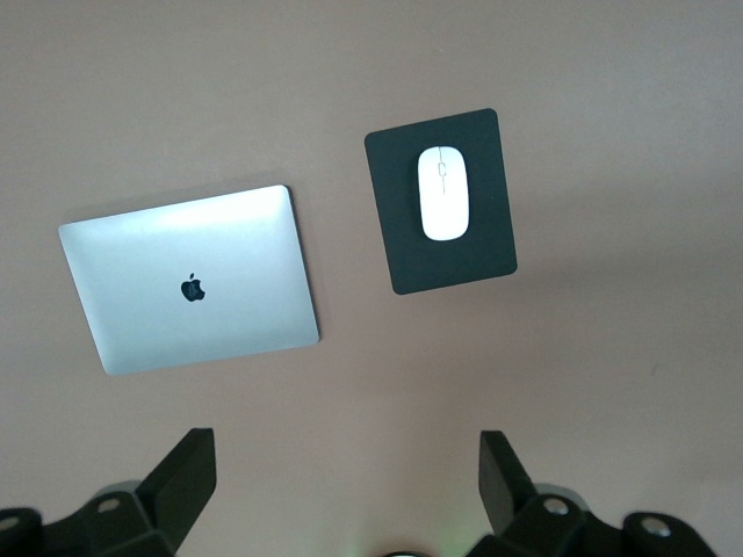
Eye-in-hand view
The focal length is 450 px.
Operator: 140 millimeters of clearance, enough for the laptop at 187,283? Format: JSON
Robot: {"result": false}
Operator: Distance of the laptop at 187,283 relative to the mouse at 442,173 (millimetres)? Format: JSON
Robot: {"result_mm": 354}
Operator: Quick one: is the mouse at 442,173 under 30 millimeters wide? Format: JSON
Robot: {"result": false}
